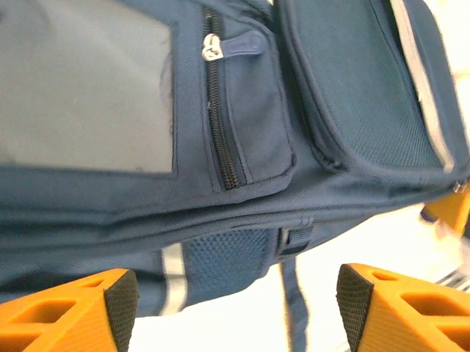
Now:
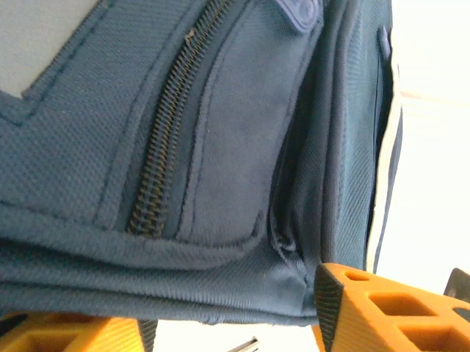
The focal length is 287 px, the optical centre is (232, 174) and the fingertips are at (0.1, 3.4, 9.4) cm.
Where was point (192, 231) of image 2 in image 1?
[253, 178]
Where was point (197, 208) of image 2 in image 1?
[251, 168]
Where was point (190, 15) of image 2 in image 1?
[204, 97]
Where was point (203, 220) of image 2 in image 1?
[256, 171]
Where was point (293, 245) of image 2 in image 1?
[336, 162]
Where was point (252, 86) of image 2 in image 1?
[252, 99]
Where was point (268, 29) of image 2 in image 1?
[243, 66]
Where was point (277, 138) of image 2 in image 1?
[281, 114]
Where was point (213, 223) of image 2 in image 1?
[262, 170]
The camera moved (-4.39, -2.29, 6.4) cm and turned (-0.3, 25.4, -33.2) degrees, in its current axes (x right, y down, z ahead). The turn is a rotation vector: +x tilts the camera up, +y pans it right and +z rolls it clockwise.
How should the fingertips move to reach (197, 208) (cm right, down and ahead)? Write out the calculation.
In image 1: (251, 168)
Lens distortion: small
Without the rotation = (251, 168) rotated by (0.3, -25.4, 33.2) degrees = (127, 140)
Parallax in x = 127 - 197 = -70 px
Pixels from centre = 127 - 232 = -105 px
Depth = (focal length * move right - pixels from centre * move ahead) / parallax = (287 * (-4.39) - (-105) * 6.4) / (-70) = (-1259.93 - (-672)) / (-70) = -587.93 / (-70) = 8.4 cm
Right of the camera = (x - centre x) * depth / focal length = (197 - 232) * 8.4 / 287 = -1.0 cm
Down from the camera = (y - centre y) * depth / focal length = (208 - 174) * 8.4 / 287 = 1.0 cm
Offset = (right, down, depth) - fingertips = (-1.0, 1.0, 8.4) - (0.1, 3.4, 9.4) = (-1.1, -2.4, -1.0) cm
Between the fingers? no
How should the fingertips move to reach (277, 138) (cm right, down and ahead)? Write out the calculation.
In image 1: (281, 114)
Lens distortion: small
Without the rotation = (281, 114) rotated by (0.3, -25.4, 33.2) degrees = (185, 113)
Parallax in x = 185 - 277 = -92 px
Pixels from centre = 185 - 232 = -47 px
Depth = (focal length * move right - pixels from centre * move ahead) / parallax = (287 * (-4.39) - (-47) * 6.4) / (-92) = (-1259.93 - (-300.8)) / (-92) = -959.13 / (-92) = 10.4 cm
Right of the camera = (x - centre x) * depth / focal length = (277 - 232) * 10.4 / 287 = 1.6 cm
Down from the camera = (y - centre y) * depth / focal length = (138 - 174) * 10.4 / 287 = -1.3 cm
Offset = (right, down, depth) - fingertips = (1.6, -1.3, 10.4) - (0.1, 3.4, 9.4) = (1.5, -4.7, 1.0) cm
Between the fingers? no
